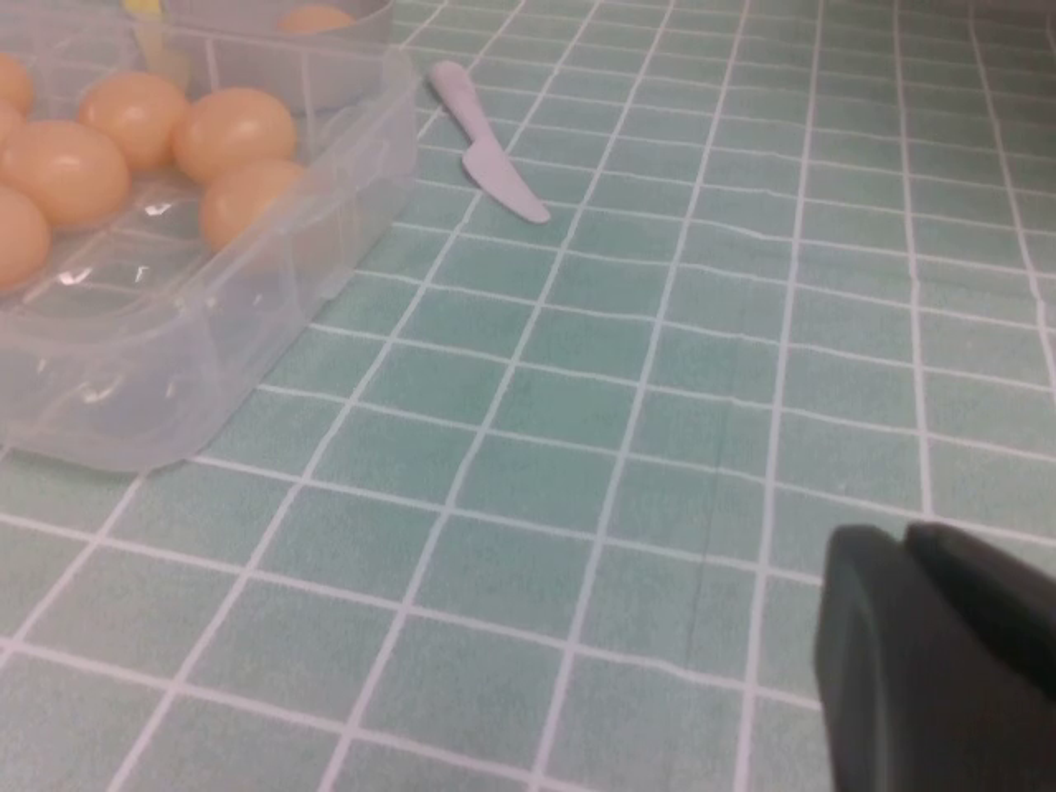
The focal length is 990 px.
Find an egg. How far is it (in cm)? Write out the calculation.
Position in the image: (236, 127)
Opposite edges: (173, 150), (289, 112)
Apparent size = sqrt((289 - 173)^2 + (150 - 112)^2) = 122 px
Physical size ≈ 5.3 cm
Depth = focal length * physical size / apparent size = 990 * 5.3 / 122 = 43.0 cm
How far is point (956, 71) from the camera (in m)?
0.578
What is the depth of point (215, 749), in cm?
24.5
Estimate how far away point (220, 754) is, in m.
0.244
